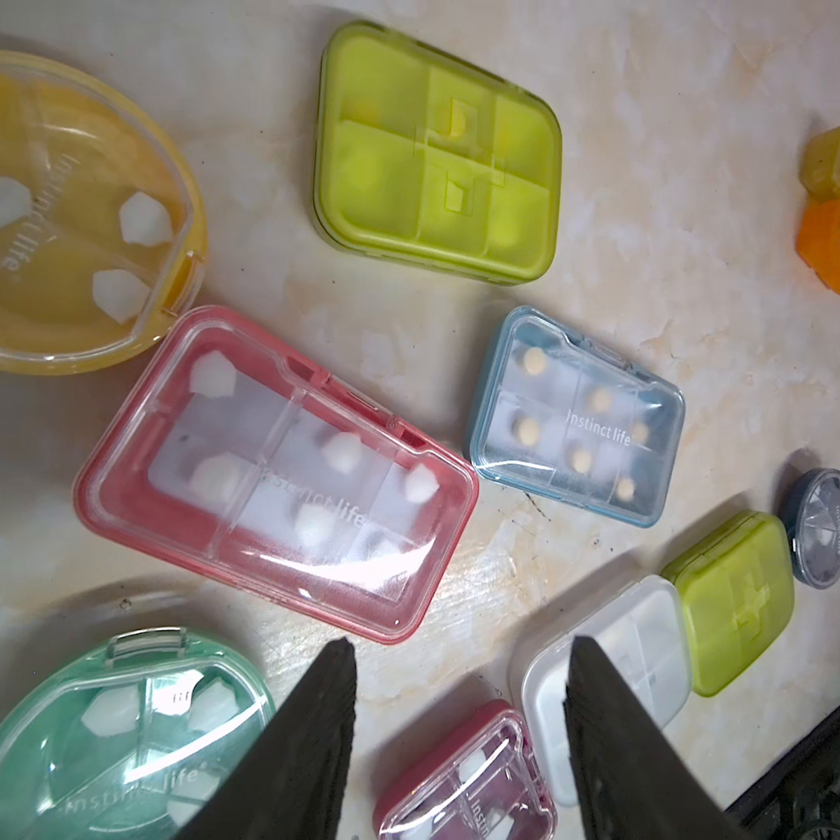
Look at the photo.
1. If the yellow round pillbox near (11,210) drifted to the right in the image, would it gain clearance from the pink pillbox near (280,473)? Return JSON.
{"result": "no"}
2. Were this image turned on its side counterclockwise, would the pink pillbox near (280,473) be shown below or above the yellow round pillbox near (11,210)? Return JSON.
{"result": "above"}
